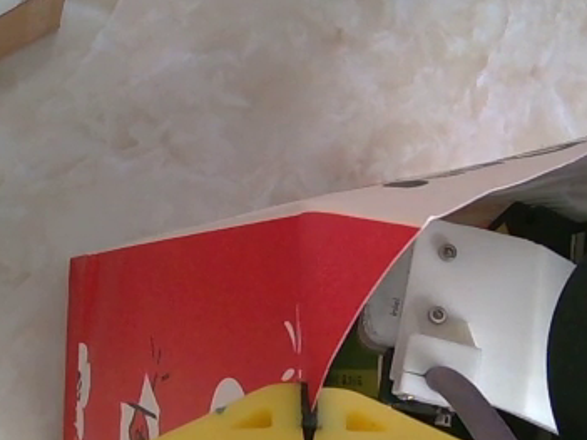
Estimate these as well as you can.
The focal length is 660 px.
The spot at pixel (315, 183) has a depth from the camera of 16 inches.
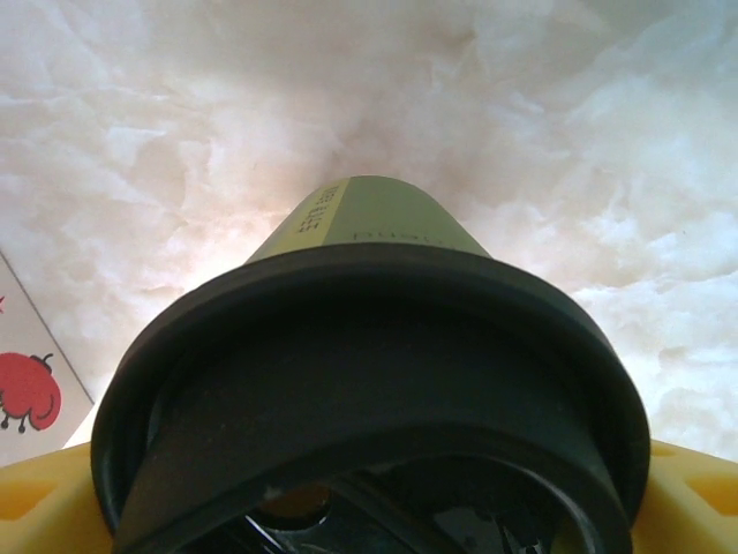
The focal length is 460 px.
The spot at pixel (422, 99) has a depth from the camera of 6 inches.
